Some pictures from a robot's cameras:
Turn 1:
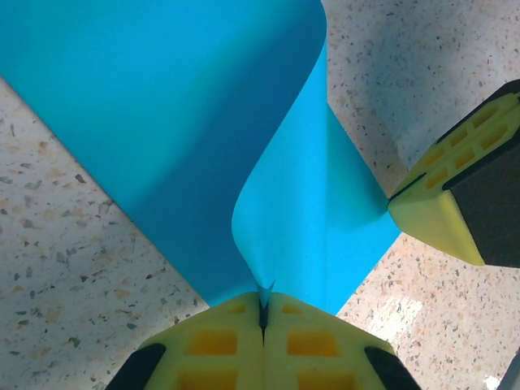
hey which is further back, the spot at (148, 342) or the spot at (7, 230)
spot at (7, 230)
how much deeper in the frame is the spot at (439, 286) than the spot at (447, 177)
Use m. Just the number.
0.058
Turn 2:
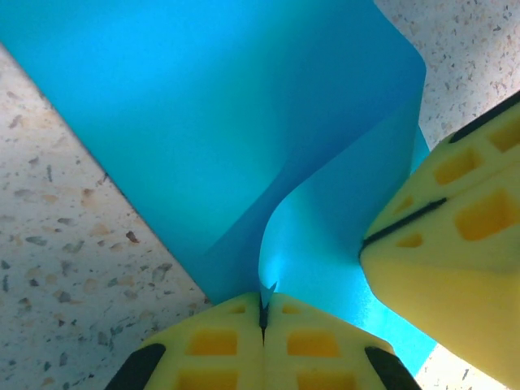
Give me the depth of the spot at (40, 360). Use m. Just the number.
0.073
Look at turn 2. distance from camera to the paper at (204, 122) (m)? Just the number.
0.085
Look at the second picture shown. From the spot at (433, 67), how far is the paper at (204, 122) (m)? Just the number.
0.095
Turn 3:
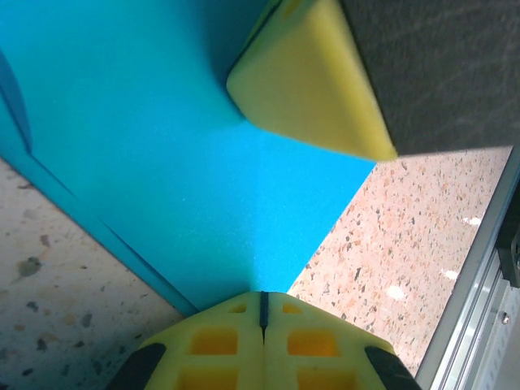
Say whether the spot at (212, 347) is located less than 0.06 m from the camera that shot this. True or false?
false
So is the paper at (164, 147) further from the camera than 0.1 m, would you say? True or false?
false
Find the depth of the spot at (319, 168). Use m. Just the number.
0.108
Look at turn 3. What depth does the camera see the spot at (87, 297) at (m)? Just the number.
0.066
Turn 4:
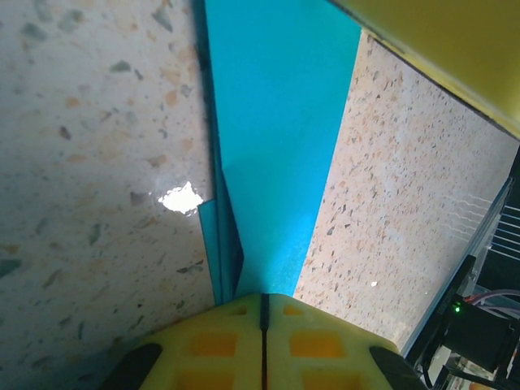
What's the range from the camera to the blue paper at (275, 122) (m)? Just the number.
0.073
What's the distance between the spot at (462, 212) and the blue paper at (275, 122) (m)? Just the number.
0.299
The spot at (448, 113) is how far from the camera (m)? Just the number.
0.170
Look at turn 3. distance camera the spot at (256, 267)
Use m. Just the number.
0.095
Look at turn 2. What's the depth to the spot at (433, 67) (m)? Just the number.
0.122
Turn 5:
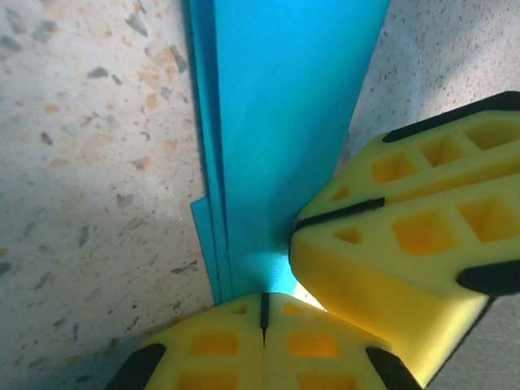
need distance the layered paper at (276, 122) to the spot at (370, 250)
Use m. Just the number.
0.033
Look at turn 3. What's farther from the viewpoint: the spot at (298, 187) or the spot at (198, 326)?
spot at (298, 187)
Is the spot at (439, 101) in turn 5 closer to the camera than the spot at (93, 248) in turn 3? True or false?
false
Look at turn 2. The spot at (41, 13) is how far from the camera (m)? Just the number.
0.068
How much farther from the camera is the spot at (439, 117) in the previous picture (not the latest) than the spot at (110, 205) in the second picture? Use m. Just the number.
0.084
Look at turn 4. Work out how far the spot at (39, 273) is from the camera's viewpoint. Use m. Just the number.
0.048
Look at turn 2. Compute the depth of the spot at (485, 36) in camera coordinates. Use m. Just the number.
0.134
